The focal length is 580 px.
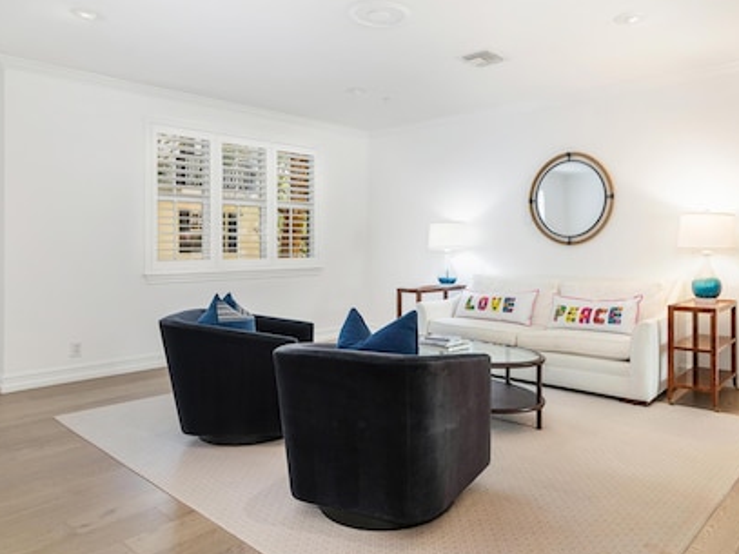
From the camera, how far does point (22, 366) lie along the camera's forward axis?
5.00m

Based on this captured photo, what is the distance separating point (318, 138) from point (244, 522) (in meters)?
4.96

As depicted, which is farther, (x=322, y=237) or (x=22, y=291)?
(x=322, y=237)

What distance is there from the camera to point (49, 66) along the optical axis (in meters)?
4.89

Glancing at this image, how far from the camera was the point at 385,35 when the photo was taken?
12.5 feet

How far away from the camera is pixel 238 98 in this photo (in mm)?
5735

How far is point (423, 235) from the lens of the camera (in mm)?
6697

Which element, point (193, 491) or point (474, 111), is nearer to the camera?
point (193, 491)

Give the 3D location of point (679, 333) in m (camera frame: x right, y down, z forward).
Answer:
(2.52, 0.46, 4.44)

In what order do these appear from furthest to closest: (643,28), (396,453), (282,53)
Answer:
(282,53)
(643,28)
(396,453)

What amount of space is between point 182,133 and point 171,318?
2.72m

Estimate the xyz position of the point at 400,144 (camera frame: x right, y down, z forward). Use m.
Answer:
(0.39, -1.60, 6.87)

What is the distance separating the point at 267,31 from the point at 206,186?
7.83ft

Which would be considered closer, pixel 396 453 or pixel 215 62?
pixel 396 453

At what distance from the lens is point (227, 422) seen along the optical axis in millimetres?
3414

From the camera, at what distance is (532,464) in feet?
9.88

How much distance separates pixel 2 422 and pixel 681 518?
405 cm

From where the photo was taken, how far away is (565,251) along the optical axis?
5.30 meters

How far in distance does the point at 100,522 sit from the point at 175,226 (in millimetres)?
3520

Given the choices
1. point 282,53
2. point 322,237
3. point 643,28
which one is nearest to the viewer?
point 643,28

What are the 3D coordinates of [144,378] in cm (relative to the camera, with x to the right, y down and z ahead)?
(-186, 84, 523)

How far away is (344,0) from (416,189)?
3.54m

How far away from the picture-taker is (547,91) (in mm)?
5050
